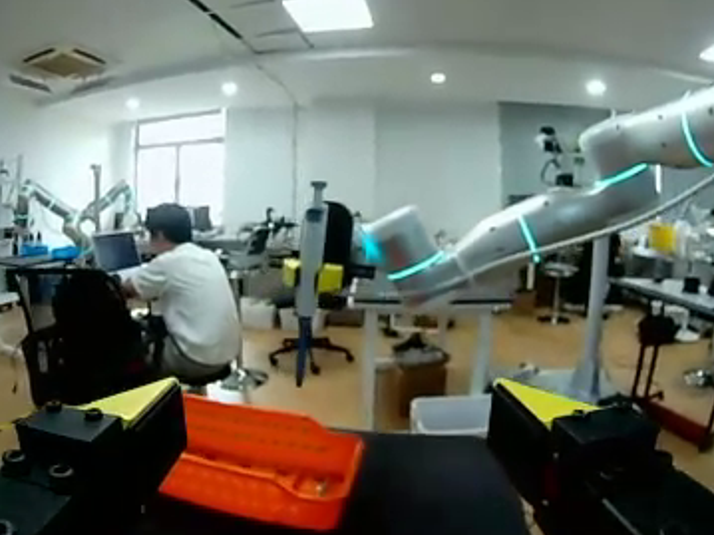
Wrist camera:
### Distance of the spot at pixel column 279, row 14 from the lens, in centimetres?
around 279.7 centimetres

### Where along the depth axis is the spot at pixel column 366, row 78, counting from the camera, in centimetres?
around 422.7 centimetres

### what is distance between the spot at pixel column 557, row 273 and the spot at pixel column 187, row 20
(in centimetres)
around 415.8 centimetres

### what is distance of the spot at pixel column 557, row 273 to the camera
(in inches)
around 158.2 inches

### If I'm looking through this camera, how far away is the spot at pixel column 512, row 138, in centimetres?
around 503.9 centimetres

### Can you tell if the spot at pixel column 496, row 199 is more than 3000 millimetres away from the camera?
yes

